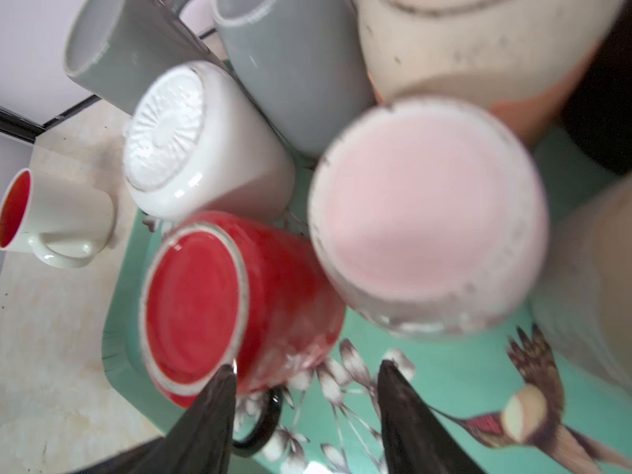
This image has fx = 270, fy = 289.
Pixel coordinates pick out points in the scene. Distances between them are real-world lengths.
Compute the norm of the vector from point <99, 335> to point <28, 301>. Answer in a sentence.

From point <99, 335> to point <28, 301> it is 21.6 cm.

Compute the norm of the vector from point <74, 331> to point <353, 358>. Answer in a sentence.

From point <74, 331> to point <353, 358> it is 35.9 cm.

Compute the norm of the vector from point <343, 145> to point <458, 188>. Answer in a sentence.

From point <343, 145> to point <458, 188> it is 3.4 cm.

Compare point <268, 416> with point <99, 335>: which one is closer to the camera? Answer in a sentence.

Of point <99, 335> and point <268, 416>, the one nearer the lens is point <268, 416>.

How far away from the viewer does point <28, 301> sit? Answer in a sentence.

The distance between the camera and point <28, 301> comes out to 39.1 cm.

From where the camera sits, does point <353, 358> lie nearer than point <74, 331>? (Y/N)

Y

